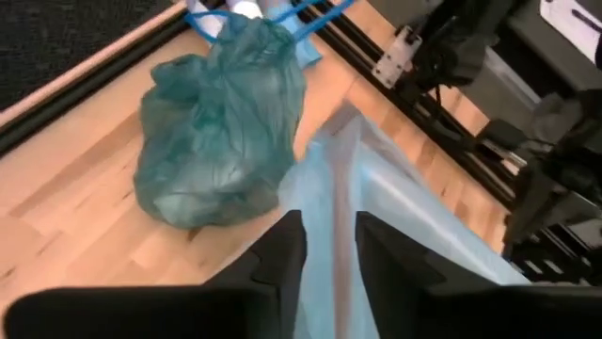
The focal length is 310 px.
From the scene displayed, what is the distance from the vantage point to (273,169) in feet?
1.062

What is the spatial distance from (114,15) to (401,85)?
0.679m

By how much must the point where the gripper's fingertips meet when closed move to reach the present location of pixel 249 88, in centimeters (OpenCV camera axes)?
(-6.2, -10.0, 18.5)

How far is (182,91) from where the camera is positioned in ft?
1.132

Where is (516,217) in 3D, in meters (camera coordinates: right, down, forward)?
(0.223, 0.046, 0.316)

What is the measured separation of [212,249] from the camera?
1.340 feet

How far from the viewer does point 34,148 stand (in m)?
0.363

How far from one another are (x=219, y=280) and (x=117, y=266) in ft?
1.237

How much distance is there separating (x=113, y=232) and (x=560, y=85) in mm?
1063

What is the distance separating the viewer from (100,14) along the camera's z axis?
0.699m

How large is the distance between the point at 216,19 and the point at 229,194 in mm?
303

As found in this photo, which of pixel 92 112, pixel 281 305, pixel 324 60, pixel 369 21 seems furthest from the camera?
pixel 369 21

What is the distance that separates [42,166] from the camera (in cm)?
36.2

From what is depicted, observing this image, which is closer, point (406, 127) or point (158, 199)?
point (158, 199)

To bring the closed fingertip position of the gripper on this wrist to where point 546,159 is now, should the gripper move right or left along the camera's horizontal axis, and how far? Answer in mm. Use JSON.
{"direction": "right", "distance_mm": 240}

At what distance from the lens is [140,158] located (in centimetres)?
36.0

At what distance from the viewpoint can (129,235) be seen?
37.5cm

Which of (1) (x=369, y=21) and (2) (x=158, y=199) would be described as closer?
(2) (x=158, y=199)

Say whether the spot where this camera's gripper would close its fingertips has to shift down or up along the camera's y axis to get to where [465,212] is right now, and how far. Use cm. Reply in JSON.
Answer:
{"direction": "down", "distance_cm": 6.0}

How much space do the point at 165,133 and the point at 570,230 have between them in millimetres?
852

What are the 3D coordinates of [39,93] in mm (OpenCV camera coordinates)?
(-328, -99, 375)

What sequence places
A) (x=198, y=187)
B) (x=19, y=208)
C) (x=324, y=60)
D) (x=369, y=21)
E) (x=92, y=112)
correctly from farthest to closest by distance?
(x=369, y=21), (x=324, y=60), (x=92, y=112), (x=19, y=208), (x=198, y=187)

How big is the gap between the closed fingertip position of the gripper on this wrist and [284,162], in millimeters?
229

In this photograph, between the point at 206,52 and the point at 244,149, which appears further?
the point at 206,52

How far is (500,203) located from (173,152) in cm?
67.1

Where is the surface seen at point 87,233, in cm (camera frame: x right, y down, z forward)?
(-25.7, 7.1, 36.0)

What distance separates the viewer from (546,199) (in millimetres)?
308
